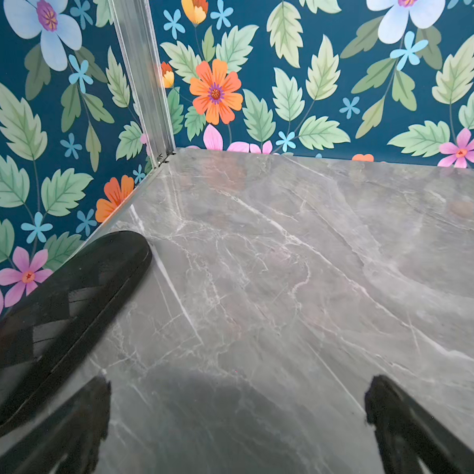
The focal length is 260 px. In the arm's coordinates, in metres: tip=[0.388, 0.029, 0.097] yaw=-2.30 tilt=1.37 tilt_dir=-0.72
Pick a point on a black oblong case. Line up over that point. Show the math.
Black oblong case: pixel (42, 336)
Spot straight below the gripper: (249, 464)
Offset right in the image: about -0.131 m
Offset up in the image: about 0.053 m
Image right, in the arm's axes = (cos(yaw), sin(yaw)) = (cos(-2.30), sin(-2.30)) = (-0.666, -0.746)
Image up, in the arm's axes = (-sin(yaw), cos(yaw)) = (0.746, -0.666)
Move = offset right * image right + offset up * image up = -0.131 * (-0.666, -0.746) + 0.053 * (0.746, -0.666) = (0.127, 0.062) m
Goal = tip + move = (0.388, 0.029) + (0.127, 0.062) = (0.515, 0.091) m
Distance to move = sqrt(0.127^2 + 0.062^2) = 0.141 m
Lined up before moving (within 0.02 m)? 0.141 >= 0.02, so no
